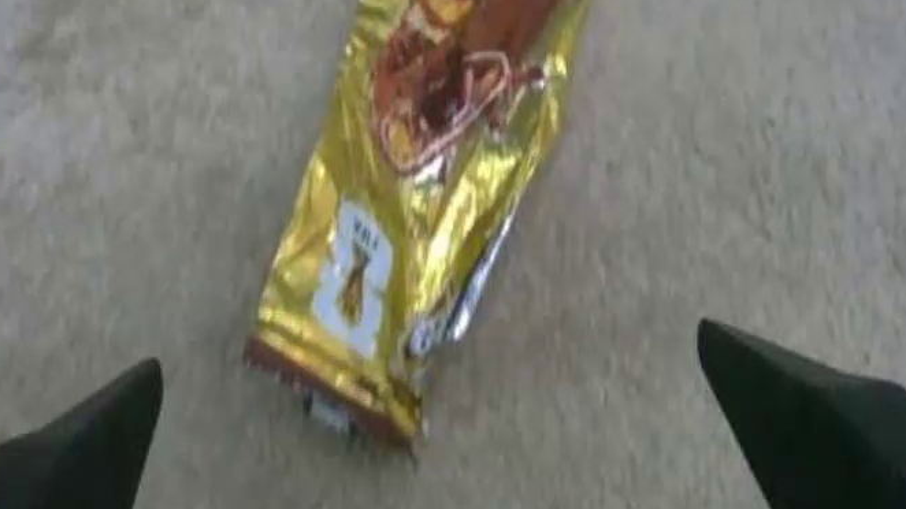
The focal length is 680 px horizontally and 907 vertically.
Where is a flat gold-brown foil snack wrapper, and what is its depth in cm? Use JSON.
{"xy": [433, 126], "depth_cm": 19.7}
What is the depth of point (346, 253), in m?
0.18
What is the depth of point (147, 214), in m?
0.20
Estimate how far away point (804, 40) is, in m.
0.24
